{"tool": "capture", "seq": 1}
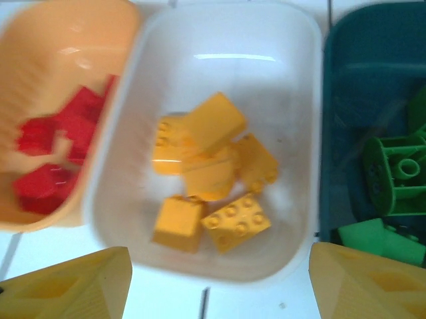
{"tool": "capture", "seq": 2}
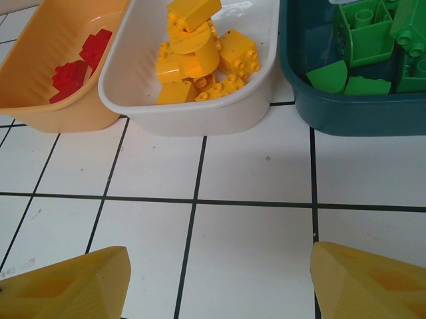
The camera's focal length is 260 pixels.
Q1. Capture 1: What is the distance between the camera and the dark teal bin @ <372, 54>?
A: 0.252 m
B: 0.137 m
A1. A: 0.252 m

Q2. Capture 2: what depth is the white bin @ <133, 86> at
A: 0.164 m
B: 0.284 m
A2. B: 0.284 m

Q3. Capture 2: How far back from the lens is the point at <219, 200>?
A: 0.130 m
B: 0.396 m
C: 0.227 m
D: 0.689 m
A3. C: 0.227 m

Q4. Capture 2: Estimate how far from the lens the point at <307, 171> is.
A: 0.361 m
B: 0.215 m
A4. B: 0.215 m

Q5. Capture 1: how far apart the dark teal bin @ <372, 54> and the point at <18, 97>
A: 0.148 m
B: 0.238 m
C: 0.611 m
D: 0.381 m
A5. D: 0.381 m

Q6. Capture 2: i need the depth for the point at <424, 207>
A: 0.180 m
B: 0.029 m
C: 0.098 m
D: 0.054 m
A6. A: 0.180 m

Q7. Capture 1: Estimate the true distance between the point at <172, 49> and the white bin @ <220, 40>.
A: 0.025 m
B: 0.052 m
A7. B: 0.052 m

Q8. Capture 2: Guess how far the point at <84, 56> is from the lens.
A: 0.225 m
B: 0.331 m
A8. B: 0.331 m

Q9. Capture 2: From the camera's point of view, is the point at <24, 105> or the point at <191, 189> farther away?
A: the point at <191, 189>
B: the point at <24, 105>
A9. B: the point at <24, 105>

